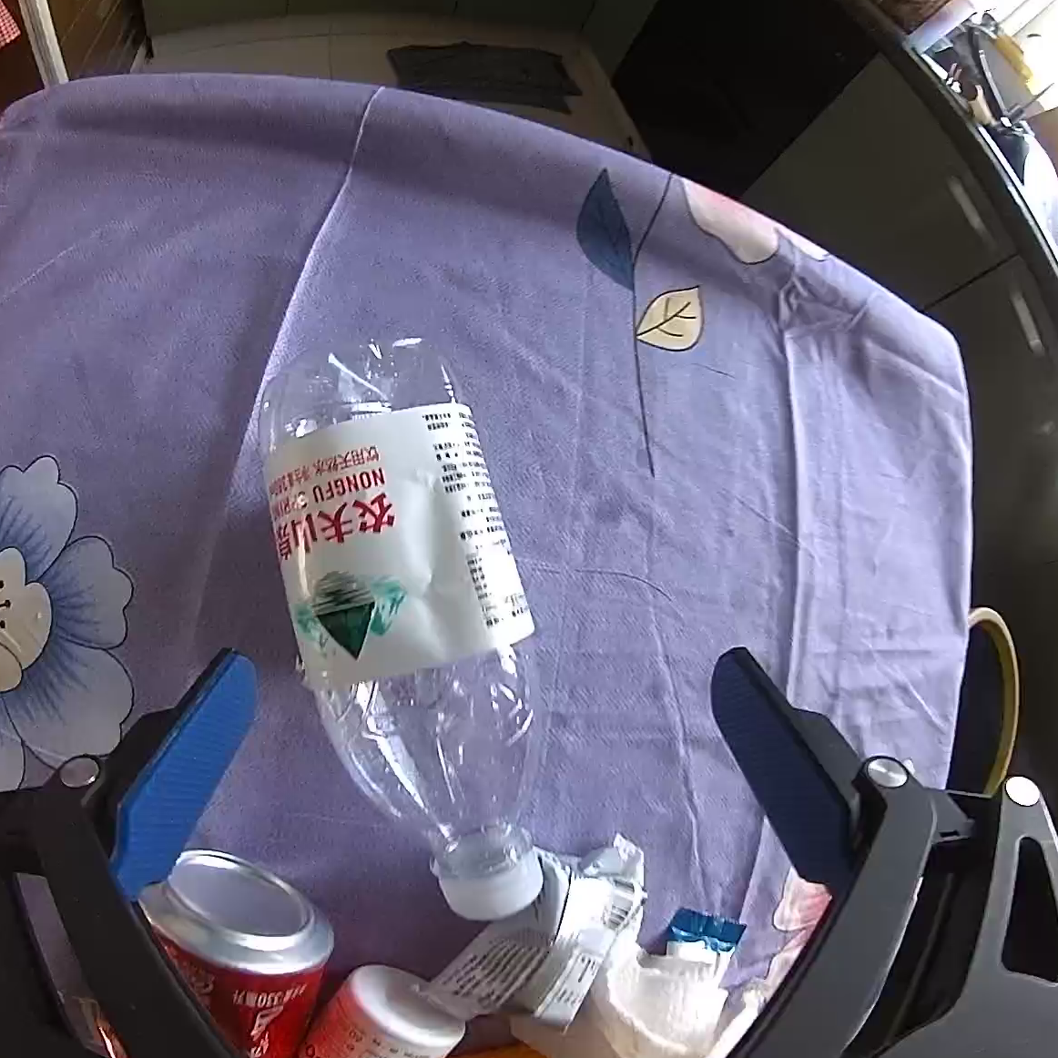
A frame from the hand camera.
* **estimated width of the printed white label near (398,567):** 6.1 cm
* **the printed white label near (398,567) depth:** 13.5 cm
